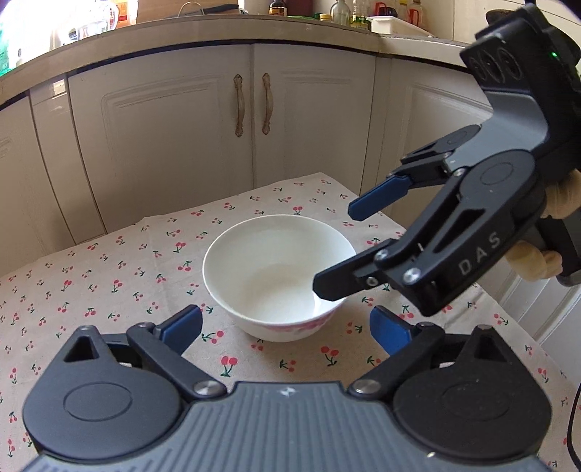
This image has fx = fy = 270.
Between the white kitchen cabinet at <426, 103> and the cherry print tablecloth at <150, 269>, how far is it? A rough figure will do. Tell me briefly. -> Around 680 millimetres, point to point.
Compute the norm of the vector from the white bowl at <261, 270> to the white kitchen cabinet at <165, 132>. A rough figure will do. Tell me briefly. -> Close to 412 millimetres.
